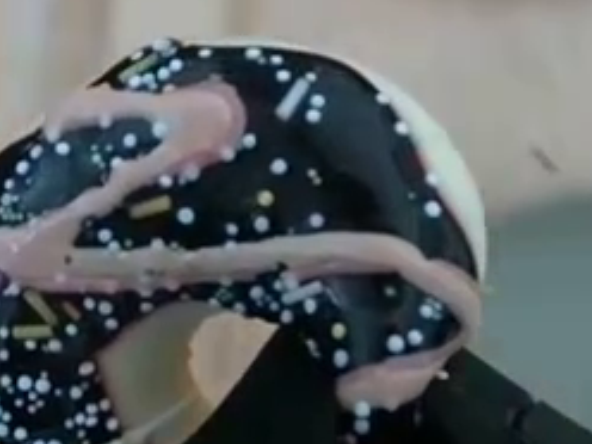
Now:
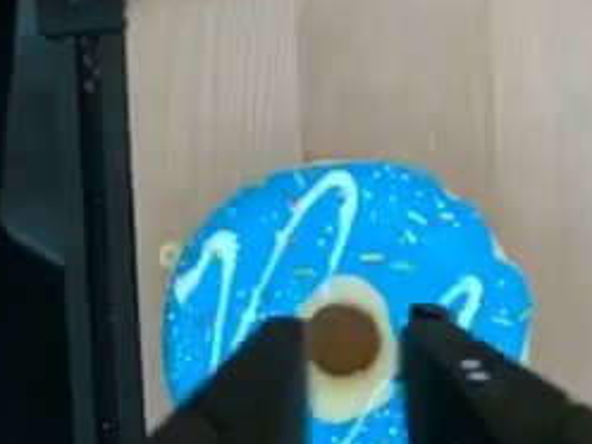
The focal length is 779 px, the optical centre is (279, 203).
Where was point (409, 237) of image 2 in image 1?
out of view
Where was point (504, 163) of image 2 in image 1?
out of view
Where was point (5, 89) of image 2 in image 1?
out of view
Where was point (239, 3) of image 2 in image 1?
out of view
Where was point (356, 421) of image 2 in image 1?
out of view
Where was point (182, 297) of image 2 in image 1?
out of view
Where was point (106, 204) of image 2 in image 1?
out of view
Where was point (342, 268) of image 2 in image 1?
out of view
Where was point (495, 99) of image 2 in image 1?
out of view
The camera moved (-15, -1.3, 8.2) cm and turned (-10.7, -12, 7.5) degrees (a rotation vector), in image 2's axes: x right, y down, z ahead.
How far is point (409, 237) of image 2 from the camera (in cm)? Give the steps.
Same point in image 1: out of view, so can't triangulate
Depth by eye ≈ 16.0 cm
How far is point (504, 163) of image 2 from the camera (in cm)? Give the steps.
Same point in image 1: out of view, so can't triangulate
Depth by eye ≈ 18.3 cm
